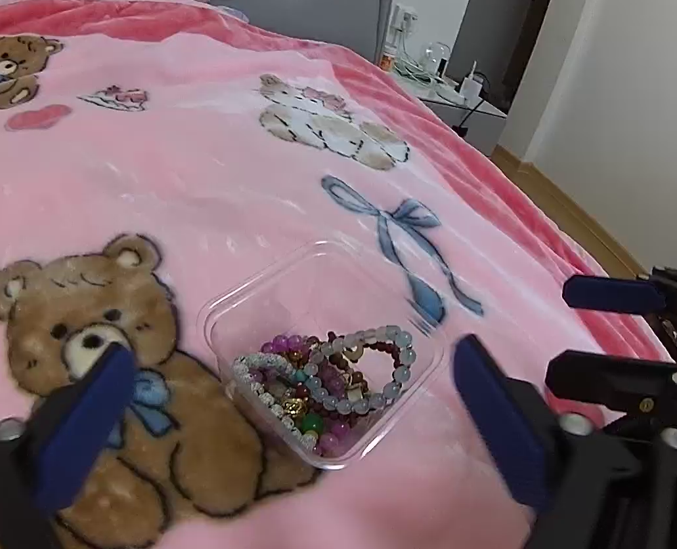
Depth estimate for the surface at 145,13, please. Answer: 55.9 cm
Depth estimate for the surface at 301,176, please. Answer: 39.4 cm
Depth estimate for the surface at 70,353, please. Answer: 19.6 cm
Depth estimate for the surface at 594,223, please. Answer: 186.0 cm
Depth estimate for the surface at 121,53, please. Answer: 48.6 cm
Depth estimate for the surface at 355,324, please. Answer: 28.3 cm
